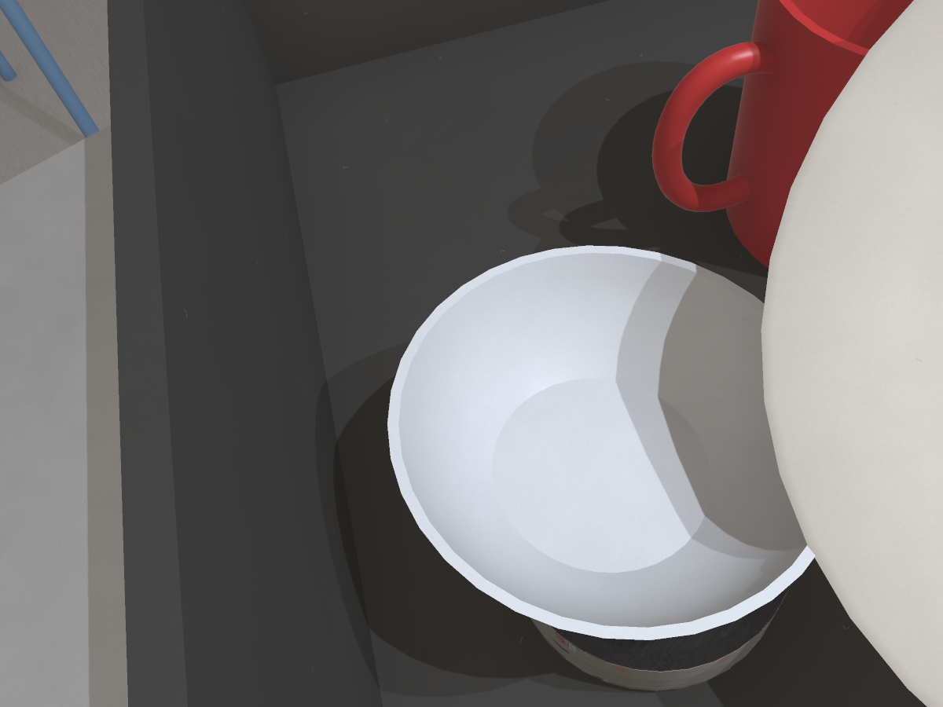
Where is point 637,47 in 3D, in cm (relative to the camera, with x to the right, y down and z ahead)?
(7.6, -14.1, 42.7)

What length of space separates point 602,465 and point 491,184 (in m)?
0.16

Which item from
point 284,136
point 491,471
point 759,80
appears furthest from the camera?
point 284,136

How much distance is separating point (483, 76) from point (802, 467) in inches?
10.34

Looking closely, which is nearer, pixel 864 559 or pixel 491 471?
pixel 864 559

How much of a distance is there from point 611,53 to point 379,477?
0.23 m

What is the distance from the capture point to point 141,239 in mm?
177

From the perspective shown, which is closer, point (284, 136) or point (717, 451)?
point (717, 451)

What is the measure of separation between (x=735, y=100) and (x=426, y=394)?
0.732 ft

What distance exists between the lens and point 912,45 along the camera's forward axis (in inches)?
8.80

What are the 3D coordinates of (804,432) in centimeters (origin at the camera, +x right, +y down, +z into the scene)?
(8.4, 2.0, 23.4)

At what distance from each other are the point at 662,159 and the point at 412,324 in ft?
0.37

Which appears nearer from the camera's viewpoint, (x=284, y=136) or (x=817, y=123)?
(x=817, y=123)

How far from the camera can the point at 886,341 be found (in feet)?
0.76

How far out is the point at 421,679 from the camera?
291 mm

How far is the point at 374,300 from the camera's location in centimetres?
37.0

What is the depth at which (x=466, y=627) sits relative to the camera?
0.30 m

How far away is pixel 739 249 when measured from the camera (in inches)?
14.25

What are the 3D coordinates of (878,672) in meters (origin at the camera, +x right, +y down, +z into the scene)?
(0.122, 0.095, 0.277)

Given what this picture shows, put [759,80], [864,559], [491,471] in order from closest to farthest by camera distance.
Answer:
[864,559] < [491,471] < [759,80]

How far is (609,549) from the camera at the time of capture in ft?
0.85

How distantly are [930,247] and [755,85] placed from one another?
0.338ft

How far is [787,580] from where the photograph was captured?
0.732 feet
